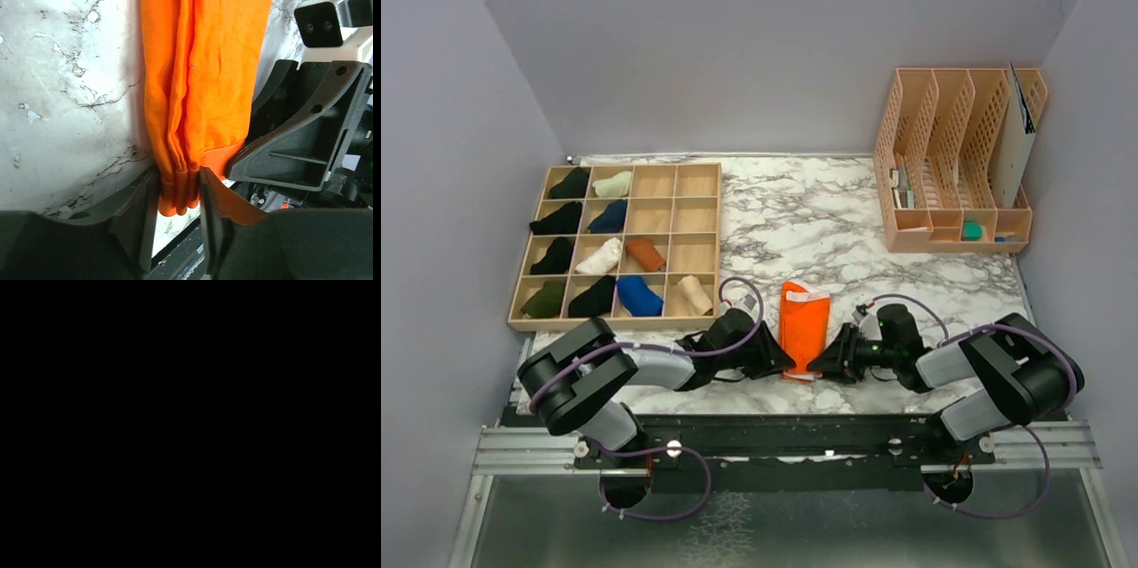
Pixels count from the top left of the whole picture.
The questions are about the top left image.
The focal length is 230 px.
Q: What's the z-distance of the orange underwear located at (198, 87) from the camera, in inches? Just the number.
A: 4.8
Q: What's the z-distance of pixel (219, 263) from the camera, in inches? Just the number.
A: 2.5
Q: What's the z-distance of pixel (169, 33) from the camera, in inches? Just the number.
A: 4.0
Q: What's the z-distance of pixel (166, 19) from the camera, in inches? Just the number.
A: 3.9
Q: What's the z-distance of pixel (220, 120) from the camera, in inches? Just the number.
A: 5.9
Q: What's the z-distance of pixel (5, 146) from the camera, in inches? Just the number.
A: 3.2
